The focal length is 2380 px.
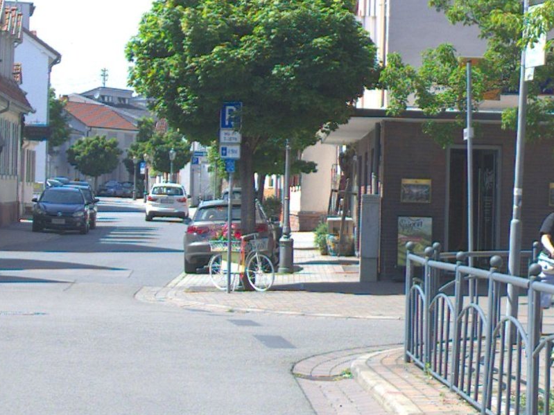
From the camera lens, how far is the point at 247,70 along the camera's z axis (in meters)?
37.1

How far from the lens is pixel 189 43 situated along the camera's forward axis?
38546 millimetres

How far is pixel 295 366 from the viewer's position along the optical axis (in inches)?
832

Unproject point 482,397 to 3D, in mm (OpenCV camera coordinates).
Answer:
(1435, 1313, 16534)

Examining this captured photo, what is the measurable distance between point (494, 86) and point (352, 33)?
435cm

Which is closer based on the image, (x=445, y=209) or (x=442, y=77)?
(x=442, y=77)

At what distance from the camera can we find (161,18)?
39160mm

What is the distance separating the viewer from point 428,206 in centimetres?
4045

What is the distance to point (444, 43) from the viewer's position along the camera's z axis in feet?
133

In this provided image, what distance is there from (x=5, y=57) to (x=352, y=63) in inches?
1522

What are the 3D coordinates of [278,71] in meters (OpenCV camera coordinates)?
(0.02, -2.14, 37.43)

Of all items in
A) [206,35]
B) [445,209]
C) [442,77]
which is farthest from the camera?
[445,209]

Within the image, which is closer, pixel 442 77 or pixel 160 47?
pixel 442 77

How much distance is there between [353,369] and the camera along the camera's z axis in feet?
70.4

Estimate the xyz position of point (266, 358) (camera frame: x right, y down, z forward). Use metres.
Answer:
(-0.10, 1.38, 21.85)

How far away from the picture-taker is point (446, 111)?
119ft

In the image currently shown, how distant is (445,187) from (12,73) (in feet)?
106

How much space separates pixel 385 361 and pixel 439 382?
10.0 ft

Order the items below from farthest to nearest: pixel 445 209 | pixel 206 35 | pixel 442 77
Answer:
1. pixel 445 209
2. pixel 206 35
3. pixel 442 77

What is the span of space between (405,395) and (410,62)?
18.9 meters

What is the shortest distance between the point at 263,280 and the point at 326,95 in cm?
347

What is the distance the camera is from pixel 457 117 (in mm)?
39768

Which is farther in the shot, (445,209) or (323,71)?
(445,209)
